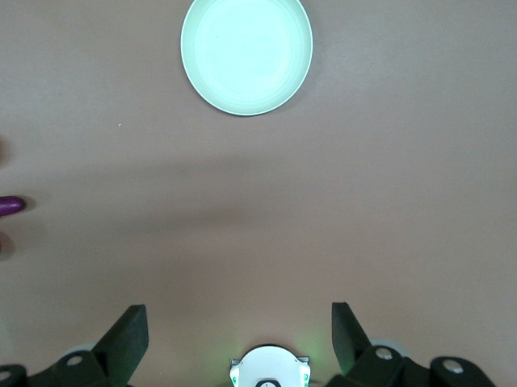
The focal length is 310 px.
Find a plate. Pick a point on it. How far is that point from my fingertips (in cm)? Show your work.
Where the fingertips would meet: pixel (239, 308), depth ≈ 16.4 cm
Plate: pixel (246, 48), depth ≈ 54.6 cm
Forward = object depth − fingertip depth = 54.6 − 16.4 = 38.2 cm
Right of the fingertips ≈ -1.3 cm
Down from the fingertips ≈ -31.6 cm
Total distance = √(forward² + right² + down²) = √(38.2² + (-1.3)² + (-31.6)²) = 49.6 cm
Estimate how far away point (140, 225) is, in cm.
64.3
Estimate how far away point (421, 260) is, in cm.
64.8
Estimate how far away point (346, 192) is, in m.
0.613
